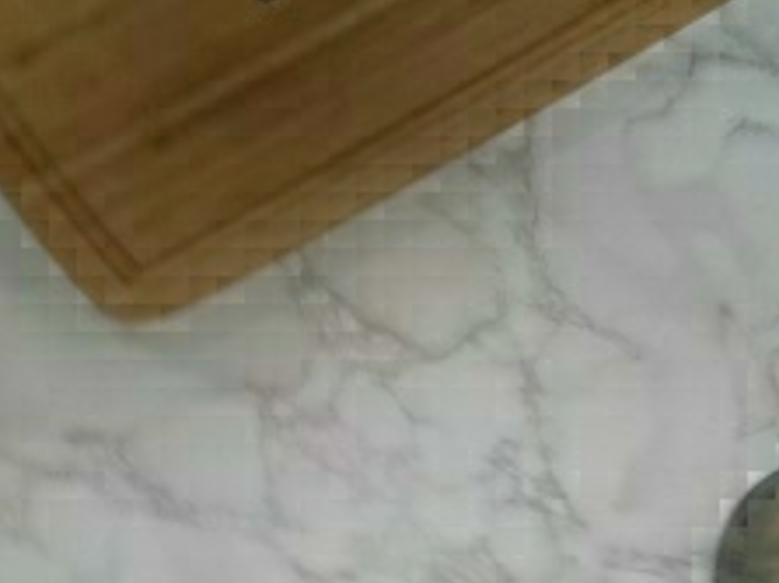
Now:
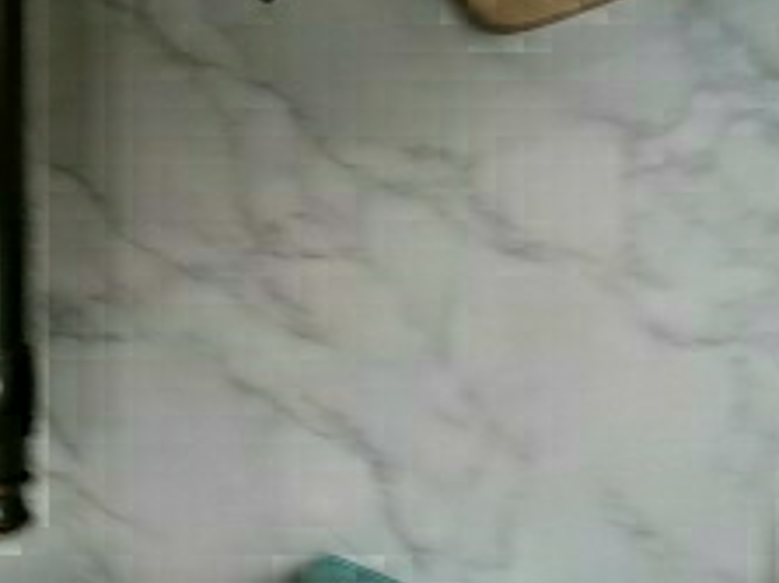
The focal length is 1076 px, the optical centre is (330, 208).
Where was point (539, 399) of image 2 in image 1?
out of view
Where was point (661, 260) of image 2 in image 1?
[300, 506]
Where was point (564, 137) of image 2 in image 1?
[202, 406]
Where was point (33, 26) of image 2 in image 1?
out of view
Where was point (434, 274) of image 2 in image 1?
[100, 546]
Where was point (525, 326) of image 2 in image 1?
out of view
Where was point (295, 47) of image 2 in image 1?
out of view
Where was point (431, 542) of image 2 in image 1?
out of view
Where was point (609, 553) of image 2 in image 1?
out of view
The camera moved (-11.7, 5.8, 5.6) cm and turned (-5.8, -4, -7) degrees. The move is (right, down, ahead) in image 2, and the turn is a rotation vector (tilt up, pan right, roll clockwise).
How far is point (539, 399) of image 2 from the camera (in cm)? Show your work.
Same point in image 1: out of view, so can't triangulate
Depth ≈ 40.7 cm
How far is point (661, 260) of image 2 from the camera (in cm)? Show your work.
Same point in image 1: (300, 506)
Lens distortion: small
With the camera's turn undone = (300, 506) rotated by (5.8, 4, 7) degrees = (346, 390)
Shift in x = 346 - 661 = -315 px
Pixels from centre = 346 - 330 = 16 px
Depth = (focal length · move right - pixels from centre · move ahead) / shift = (1076 · (-11.7) - 16 · 5.6) / (-315) = (-12589.2 - 89.6) / (-315) = -12678.8 / (-315) = 40.3 cm
